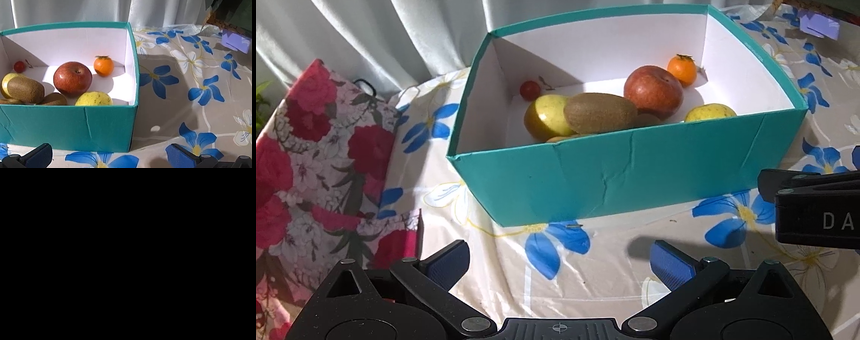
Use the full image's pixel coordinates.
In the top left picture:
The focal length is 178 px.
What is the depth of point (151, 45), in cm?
44.9
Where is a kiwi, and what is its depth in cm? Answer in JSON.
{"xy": [25, 89], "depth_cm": 24.9}
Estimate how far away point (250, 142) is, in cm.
25.7
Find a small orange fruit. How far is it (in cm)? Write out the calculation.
Position in the image: (104, 65)
Edge pixels: (93, 66), (114, 66)
Size in pixels = 114 - 93 = 21 px
True size ≈ 4.2 cm
Depth = focal length · true size / size in pixels = 178 · 4.2 / 21 = 35.6 cm
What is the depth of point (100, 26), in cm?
31.8
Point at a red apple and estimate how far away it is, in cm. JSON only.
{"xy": [72, 78], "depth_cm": 29.2}
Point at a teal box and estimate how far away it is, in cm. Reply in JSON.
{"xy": [50, 126], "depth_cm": 20.6}
